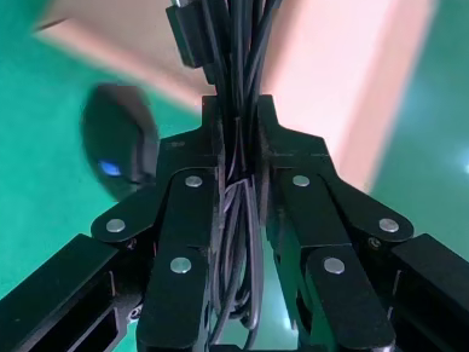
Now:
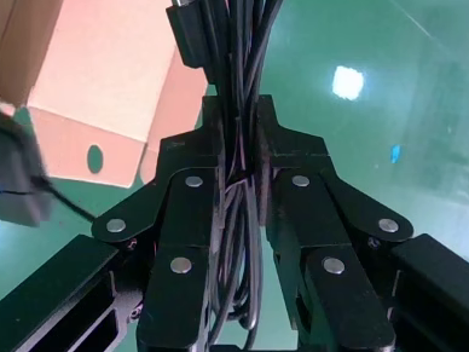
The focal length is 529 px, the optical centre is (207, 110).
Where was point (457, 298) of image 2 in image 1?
on the gripper
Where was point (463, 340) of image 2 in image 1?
on the gripper
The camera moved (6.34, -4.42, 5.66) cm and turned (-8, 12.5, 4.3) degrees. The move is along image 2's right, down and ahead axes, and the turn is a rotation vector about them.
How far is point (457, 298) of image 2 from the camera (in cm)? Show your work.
In image 1: it moves with the camera, so can't triangulate
Estimated depth: about 8.3 cm
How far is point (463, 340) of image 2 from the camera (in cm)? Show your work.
In image 1: it moves with the camera, so can't triangulate
Estimated depth: about 8.2 cm
